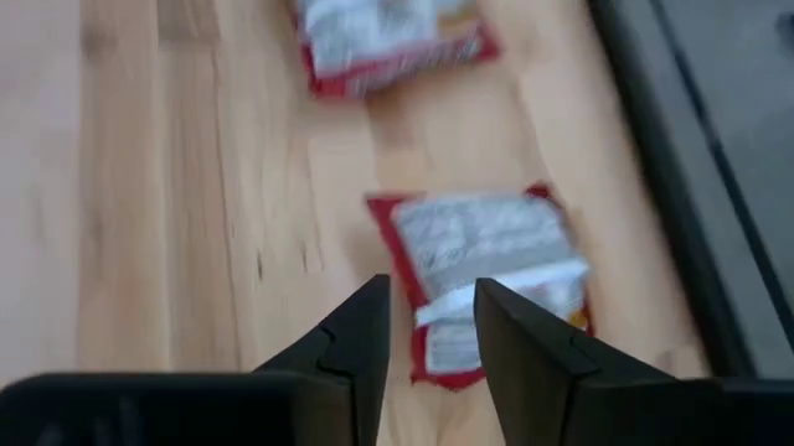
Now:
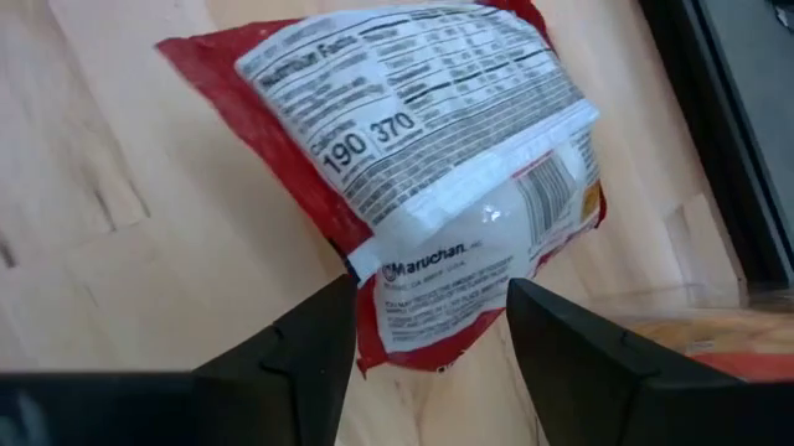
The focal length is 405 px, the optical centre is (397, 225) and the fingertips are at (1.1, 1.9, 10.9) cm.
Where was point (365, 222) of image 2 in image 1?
[430, 296]
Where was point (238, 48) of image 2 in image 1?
[395, 204]
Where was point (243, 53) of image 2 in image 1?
[397, 207]
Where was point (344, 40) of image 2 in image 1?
[444, 208]
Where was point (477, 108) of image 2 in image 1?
[504, 252]
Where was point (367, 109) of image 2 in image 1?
[446, 242]
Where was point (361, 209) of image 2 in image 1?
[430, 290]
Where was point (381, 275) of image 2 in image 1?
[431, 326]
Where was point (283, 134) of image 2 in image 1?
[404, 247]
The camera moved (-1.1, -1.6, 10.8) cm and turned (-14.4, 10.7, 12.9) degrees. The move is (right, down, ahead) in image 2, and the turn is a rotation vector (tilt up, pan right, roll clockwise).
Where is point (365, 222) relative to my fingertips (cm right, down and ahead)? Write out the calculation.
Match in image 1: (430, 296)
Lens distortion: small
Without the rotation = (430, 296) rotated by (14.4, -10.7, -12.9) degrees = (358, 193)
Shift in y = 193 - 222 = -29 px
Pixels from centre = 193 - 225 = -32 px
Depth = (focal length * move down - pixels from centre * move ahead) / shift = (405 * (-1.6) - (-32) * 10.8) / (-29) = (-648 - (-345.6)) / (-29) = -302.4 / (-29) = 10.4 cm
Right of the camera = (x - centre x) * depth / focal length = (365 - 397) * 10.4 / 405 = -0.8 cm
Down from the camera = (y - centre y) * depth / focal length = (222 - 225) * 10.4 / 405 = -0.1 cm
From the fingertips = (right, down, depth) - fingertips = (-0.8, -0.1, 10.4) - (1.1, 1.9, 10.9) = (-1.9, -2.0, -0.5) cm
Between the fingers? no
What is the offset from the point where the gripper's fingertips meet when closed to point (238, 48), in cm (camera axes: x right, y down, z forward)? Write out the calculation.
Match in image 1: (395, 204)
Lens distortion: small
Without the rotation = (395, 204) rotated by (14.4, -10.7, -12.9) degrees = (300, 107)
Shift in x = 300 - 238 = 62 px
Pixels from centre = 300 - 397 = -97 px
Depth = (focal length * move right - pixels from centre * move ahead) / shift = (405 * (-1.1) - (-97) * 10.8) / 62 = (-445.5 - (-1047.6)) / 62 = 602.1 / 62 = 9.7 cm
Right of the camera = (x - centre x) * depth / focal length = (238 - 397) * 9.7 / 405 = -3.8 cm
Down from the camera = (y - centre y) * depth / focal length = (48 - 225) * 9.7 / 405 = -4.2 cm
From the fingertips = (right, down, depth) - fingertips = (-3.8, -4.2, 9.7) - (1.1, 1.9, 10.9) = (-4.9, -6.1, -1.2) cm
Between the fingers? no
